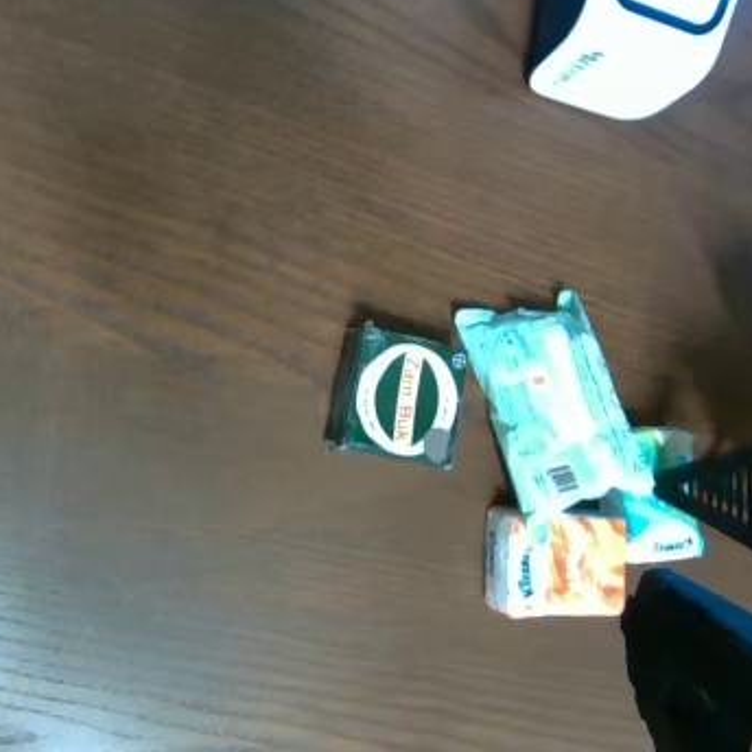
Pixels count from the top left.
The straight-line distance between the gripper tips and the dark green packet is 0.269 m.
